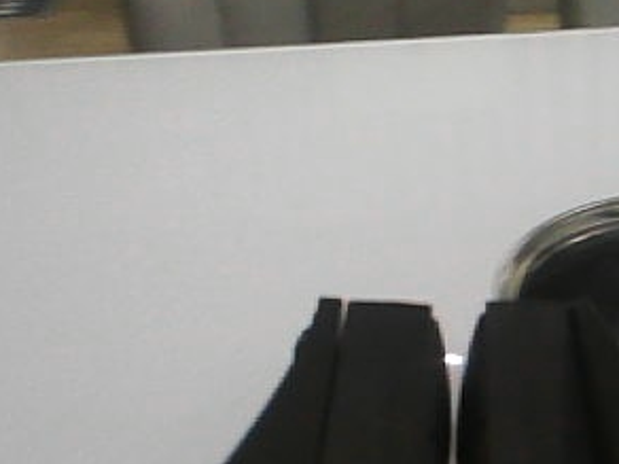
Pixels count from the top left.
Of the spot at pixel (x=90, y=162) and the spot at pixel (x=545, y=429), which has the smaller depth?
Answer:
spot at pixel (x=545, y=429)
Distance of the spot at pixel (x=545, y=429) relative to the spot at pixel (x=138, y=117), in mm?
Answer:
705
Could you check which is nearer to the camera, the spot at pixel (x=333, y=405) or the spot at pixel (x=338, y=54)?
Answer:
spot at pixel (x=333, y=405)
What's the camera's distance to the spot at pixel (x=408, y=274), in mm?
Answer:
556
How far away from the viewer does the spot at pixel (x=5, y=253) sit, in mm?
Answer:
610
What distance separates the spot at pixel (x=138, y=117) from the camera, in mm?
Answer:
778
